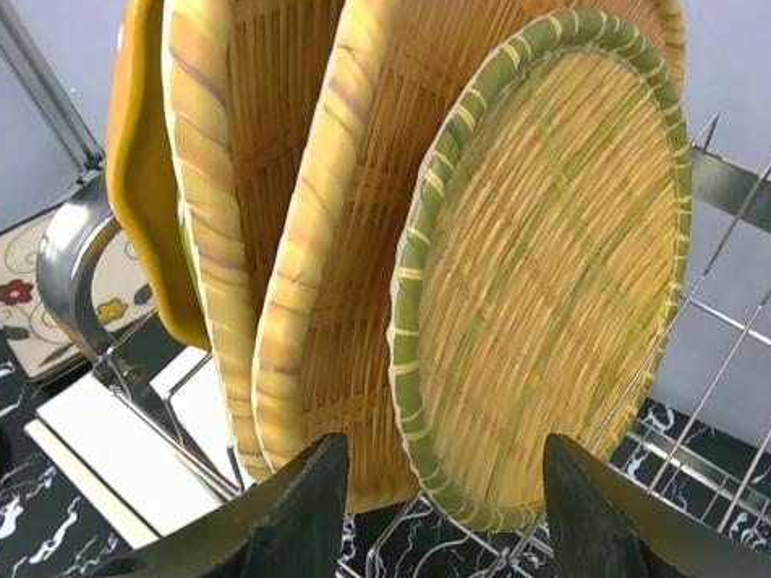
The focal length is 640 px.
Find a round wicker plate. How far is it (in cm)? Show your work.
Position in the image: (540, 264)
Endpoints: (463, 524), (616, 17)
Apparent span = √((616 - 463)² + (524 - 17)²) = 530 px
Real span ≈ 16.5 cm
Depth = focal length · real span / apparent span = 640 · 16.5 / 530 = 19.9 cm
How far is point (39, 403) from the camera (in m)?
0.637
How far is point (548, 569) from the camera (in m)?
0.559
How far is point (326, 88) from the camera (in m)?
0.129
